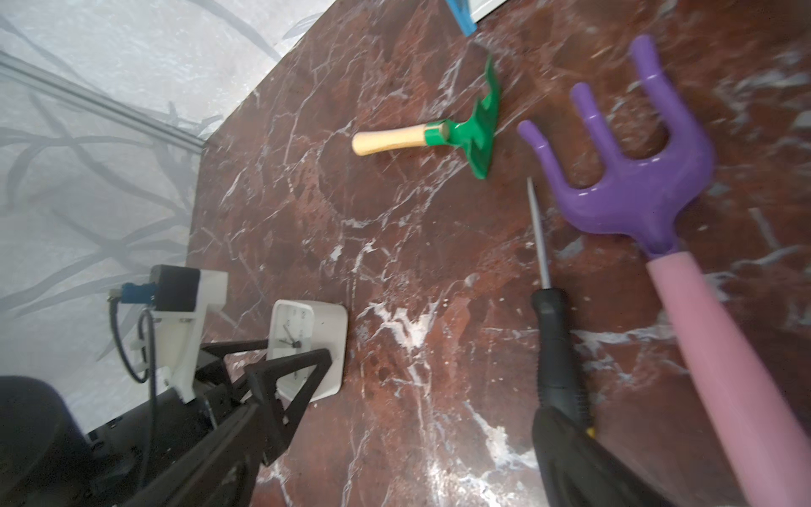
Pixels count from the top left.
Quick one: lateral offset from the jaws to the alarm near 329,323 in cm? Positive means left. 6.8
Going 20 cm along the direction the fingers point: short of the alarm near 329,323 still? No
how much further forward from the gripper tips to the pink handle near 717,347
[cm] 3.4
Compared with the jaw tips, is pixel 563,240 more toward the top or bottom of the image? Top
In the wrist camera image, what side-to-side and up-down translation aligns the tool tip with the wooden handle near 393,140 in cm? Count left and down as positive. (0.5, -5.7)
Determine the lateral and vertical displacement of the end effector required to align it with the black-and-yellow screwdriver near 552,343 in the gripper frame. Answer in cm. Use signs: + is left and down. (-9.0, 2.9)
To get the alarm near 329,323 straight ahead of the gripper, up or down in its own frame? down
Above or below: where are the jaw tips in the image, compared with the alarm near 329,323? Below
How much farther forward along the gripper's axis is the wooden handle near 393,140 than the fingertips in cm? 22.8
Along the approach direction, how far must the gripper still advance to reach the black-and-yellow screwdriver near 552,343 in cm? 6.6
